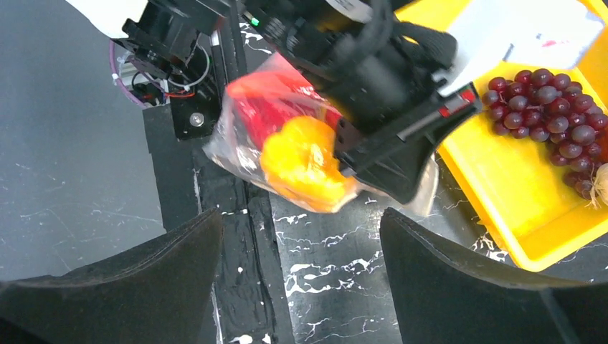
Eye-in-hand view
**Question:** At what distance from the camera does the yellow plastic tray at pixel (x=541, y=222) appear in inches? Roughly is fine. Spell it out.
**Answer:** sixteen inches

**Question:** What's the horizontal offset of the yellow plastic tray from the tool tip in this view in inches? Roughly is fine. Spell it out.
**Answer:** twelve inches to the right

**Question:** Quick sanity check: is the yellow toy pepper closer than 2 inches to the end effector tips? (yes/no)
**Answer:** no

